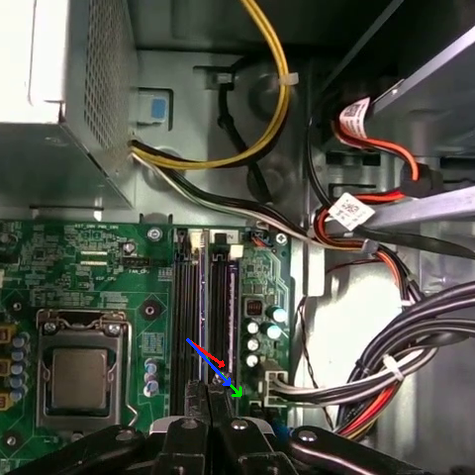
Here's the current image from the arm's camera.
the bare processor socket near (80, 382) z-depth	8.4 inches
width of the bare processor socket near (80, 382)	1.2 inches
